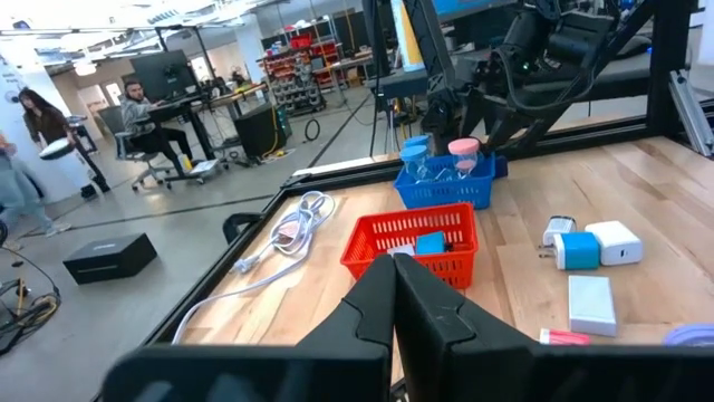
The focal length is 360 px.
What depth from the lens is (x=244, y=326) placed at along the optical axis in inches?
17.16

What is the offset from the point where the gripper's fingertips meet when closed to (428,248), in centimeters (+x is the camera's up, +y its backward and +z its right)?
(-3.3, -31.9, 7.1)

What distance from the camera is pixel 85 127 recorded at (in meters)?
4.853

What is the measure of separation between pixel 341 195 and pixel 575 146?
17.21 inches

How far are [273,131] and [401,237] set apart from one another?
4204mm

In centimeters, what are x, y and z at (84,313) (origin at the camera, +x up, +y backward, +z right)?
(-69.6, -228.6, -176.5)

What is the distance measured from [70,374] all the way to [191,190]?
252.8 cm

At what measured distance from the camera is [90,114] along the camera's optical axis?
16.453 feet

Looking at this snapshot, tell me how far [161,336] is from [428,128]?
538 mm

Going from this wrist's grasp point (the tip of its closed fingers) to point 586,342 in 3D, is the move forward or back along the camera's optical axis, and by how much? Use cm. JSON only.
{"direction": "forward", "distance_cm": 16.6}

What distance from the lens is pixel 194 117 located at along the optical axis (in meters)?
3.936

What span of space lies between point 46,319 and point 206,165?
2304mm

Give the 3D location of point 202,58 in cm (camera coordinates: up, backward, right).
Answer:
(200.1, -493.5, -216.8)

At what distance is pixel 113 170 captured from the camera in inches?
204.74

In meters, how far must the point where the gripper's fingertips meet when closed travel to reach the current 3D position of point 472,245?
0.304

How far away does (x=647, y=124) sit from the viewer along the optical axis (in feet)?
1.995

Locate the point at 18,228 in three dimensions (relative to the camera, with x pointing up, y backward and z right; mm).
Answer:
(-281, -4178, -3991)

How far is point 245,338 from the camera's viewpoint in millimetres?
414

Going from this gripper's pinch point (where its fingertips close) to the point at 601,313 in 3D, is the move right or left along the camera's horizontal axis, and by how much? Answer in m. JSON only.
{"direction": "right", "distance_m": 0.195}

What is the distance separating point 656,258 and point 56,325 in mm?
2969

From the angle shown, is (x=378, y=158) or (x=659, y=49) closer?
(x=659, y=49)

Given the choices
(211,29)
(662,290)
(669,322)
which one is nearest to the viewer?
(669,322)

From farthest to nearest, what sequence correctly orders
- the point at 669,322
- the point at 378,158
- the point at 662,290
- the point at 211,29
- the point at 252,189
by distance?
the point at 211,29 → the point at 252,189 → the point at 378,158 → the point at 662,290 → the point at 669,322

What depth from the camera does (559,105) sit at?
0.616 meters

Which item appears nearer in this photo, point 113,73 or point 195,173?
point 195,173

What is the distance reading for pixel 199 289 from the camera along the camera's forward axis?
0.509 m

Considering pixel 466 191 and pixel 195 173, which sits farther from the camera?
pixel 195 173
